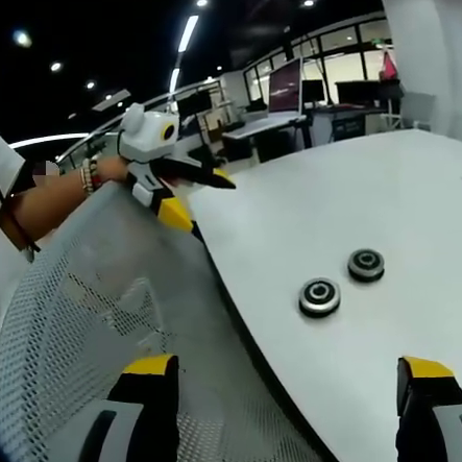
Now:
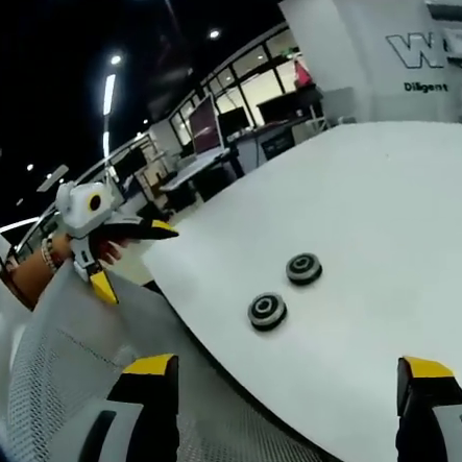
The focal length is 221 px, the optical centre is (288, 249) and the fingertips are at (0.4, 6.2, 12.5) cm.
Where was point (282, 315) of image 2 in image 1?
[335, 306]
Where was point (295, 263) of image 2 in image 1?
[360, 257]
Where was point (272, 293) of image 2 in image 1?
[330, 281]
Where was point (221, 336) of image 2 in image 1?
[262, 308]
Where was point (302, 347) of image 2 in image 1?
[346, 345]
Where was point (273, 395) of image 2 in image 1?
[303, 389]
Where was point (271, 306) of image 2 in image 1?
[327, 294]
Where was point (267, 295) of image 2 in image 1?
[324, 281]
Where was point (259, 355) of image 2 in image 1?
[299, 341]
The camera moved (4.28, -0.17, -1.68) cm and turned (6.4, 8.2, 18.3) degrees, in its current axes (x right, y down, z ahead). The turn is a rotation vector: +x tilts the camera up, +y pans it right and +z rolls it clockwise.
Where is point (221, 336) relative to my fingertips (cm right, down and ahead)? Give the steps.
In image 1: (262, 308)
Lens distortion: too large to triangulate
Estimated depth ≈ 23.7 cm
Right of the camera ≈ -7.9 cm
Down from the camera ≈ 10.1 cm
From the fingertips = (right, down, depth) − fingertips = (-7.9, 10.1, 23.7) − (0.4, 6.2, 12.5) = (-8.3, 3.9, 11.2) cm
Is that point where the fingertips would close? no
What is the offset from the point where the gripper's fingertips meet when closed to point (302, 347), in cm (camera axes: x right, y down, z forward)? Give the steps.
In image 1: (346, 345)
Lens distortion: too large to triangulate
Estimated depth ≈ 19.7 cm
Right of the camera ≈ 1.4 cm
Down from the camera ≈ 9.4 cm
From the fingertips = (right, down, depth) − fingertips = (1.4, 9.4, 19.7) − (0.4, 6.2, 12.5) = (1.0, 3.2, 7.2) cm
Is that point where the fingertips would close? no
